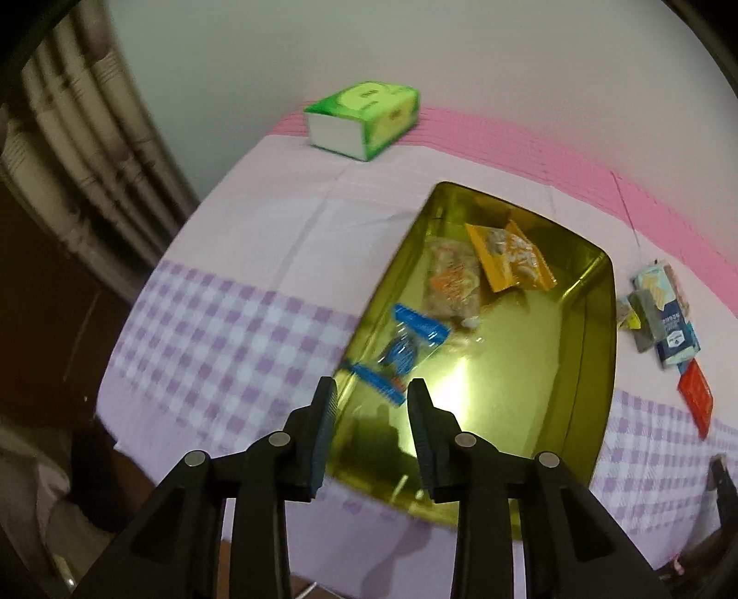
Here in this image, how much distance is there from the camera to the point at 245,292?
0.233 m

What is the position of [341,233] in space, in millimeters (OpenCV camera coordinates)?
(-27, -73, 255)

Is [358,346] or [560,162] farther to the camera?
[560,162]

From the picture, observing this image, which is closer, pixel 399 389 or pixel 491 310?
pixel 399 389

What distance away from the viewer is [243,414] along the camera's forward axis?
188 mm

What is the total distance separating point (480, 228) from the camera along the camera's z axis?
22.0 centimetres

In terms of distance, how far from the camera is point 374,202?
0.272 metres

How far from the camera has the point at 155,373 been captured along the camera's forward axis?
0.203 metres

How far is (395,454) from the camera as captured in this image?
0.172 metres

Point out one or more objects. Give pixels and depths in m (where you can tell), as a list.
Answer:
- blue-wrapped snack (403, 352): 0.183 m
- clear orange-print packet (449, 281)
- gold tin (595, 368): 0.161 m
- orange packet (509, 256): 0.202 m
- green tissue pack (364, 117): 0.257 m

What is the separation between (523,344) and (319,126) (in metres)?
0.327

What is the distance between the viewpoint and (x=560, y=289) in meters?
0.220

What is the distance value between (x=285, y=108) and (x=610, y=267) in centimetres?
59.2

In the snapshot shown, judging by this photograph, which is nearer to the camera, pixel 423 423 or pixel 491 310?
pixel 423 423

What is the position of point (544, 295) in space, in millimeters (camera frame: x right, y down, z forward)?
(156, -14, 218)

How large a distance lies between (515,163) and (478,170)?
0.068 meters

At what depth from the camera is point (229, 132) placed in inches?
20.58

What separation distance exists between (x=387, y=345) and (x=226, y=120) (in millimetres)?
657
